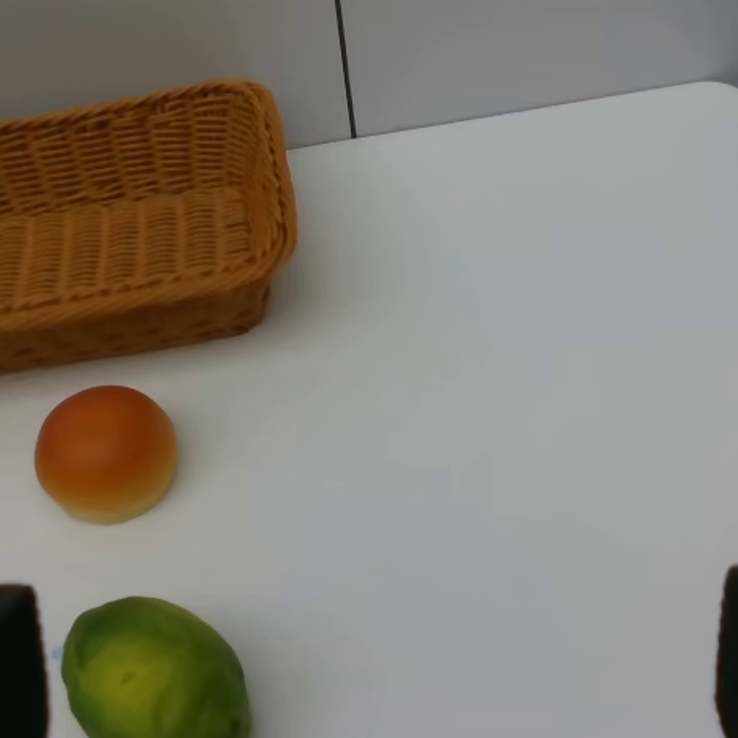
What distance lies between the green fruit and the tips of the gripper?
25.2 cm.

